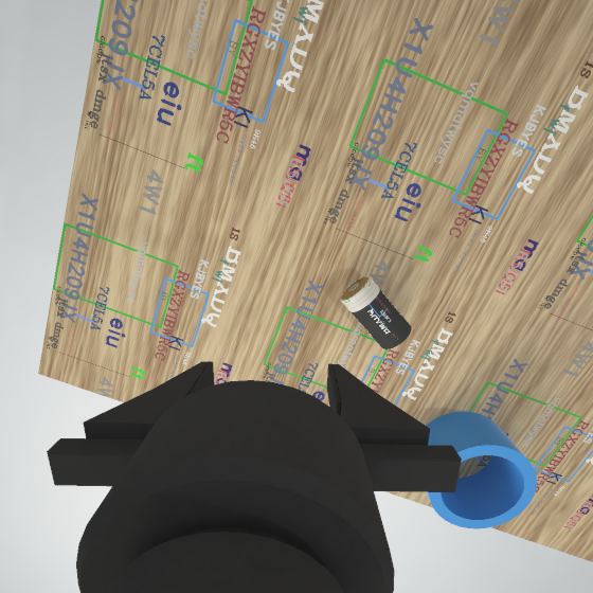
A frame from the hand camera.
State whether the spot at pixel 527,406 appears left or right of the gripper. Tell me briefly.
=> Should be right.
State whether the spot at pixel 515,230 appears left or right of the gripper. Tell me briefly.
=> Should be right.
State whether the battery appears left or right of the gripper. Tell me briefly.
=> Should be right.
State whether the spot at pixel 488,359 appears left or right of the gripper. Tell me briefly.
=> Should be right.
